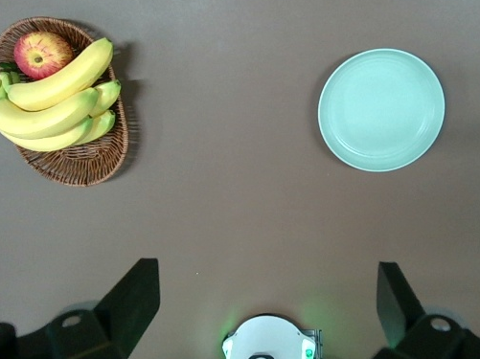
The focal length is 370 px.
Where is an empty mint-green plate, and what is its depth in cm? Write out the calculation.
Location: (381, 109)
Endpoints: (317, 110), (445, 110)
Apparent size = 445 - 317 = 128 px
Real size: about 20.0 cm
Distance = focal length * real size / apparent size = 370 * 20.0 / 128 = 57.8 cm
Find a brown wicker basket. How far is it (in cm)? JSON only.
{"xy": [80, 166], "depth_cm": 65.2}
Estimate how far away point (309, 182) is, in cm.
65.2
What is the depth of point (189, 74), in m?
0.609
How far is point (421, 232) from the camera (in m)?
0.668
